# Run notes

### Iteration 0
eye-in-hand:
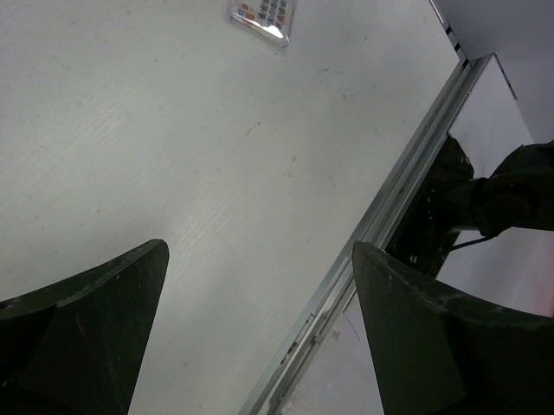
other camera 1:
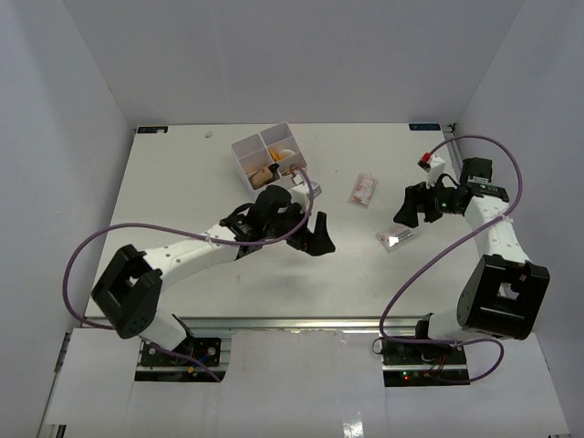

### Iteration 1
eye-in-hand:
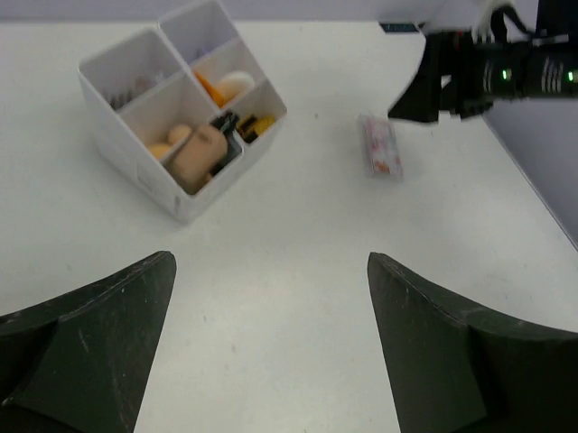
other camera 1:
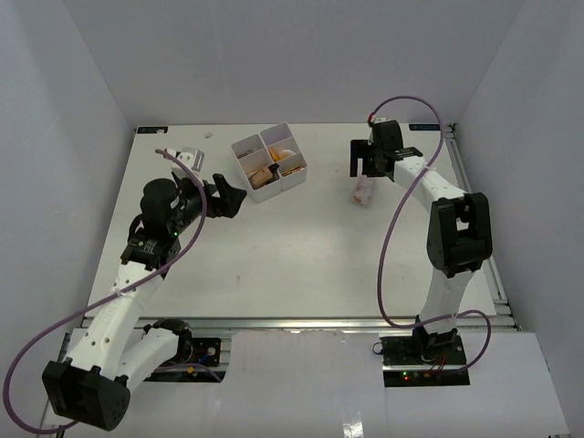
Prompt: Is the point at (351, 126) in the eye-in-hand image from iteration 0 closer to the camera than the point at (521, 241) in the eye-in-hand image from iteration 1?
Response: yes

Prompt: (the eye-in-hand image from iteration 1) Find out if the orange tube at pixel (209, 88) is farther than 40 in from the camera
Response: no

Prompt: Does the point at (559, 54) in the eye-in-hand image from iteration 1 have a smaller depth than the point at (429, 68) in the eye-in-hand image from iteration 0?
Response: yes

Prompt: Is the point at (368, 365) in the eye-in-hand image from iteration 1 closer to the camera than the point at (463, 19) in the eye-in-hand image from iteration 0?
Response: yes

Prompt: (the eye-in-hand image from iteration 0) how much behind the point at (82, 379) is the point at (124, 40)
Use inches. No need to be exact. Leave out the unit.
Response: 6

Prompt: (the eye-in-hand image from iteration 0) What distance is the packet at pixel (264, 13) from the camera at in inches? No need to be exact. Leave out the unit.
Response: 12

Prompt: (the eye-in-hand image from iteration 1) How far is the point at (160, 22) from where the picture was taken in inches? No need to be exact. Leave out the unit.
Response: 14

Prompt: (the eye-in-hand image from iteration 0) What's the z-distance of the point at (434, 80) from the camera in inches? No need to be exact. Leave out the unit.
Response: 18

